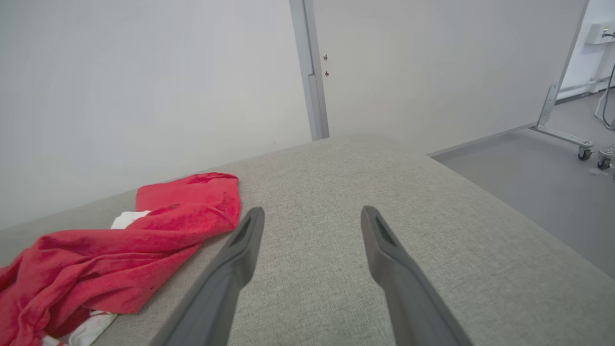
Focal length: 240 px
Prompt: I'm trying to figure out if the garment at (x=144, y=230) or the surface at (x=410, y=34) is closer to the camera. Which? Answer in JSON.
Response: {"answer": "garment at (x=144, y=230)"}

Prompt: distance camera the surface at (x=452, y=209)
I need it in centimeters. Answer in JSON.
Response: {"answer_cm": 26.1}

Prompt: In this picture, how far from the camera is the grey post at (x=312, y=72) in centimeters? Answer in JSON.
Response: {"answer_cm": 64.3}

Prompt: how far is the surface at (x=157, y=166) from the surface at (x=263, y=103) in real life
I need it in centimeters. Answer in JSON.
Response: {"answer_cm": 29.8}

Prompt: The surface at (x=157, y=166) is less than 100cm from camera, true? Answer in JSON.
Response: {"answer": true}

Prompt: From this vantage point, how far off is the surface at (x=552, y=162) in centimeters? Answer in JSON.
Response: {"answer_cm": 82.7}

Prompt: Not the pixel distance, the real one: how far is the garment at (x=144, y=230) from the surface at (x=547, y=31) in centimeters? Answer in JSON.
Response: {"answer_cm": 136.2}

